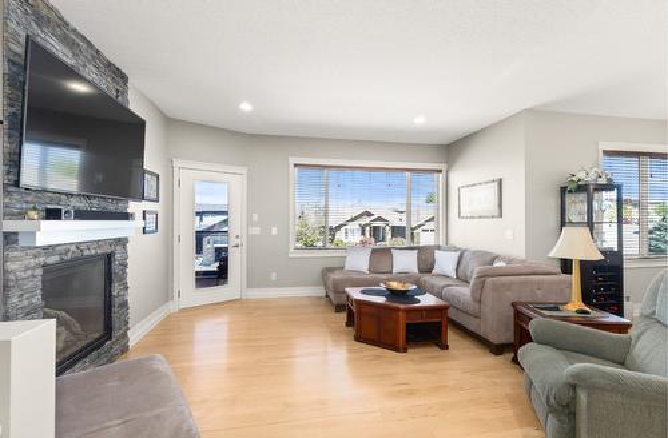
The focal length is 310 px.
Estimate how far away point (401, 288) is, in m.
3.37
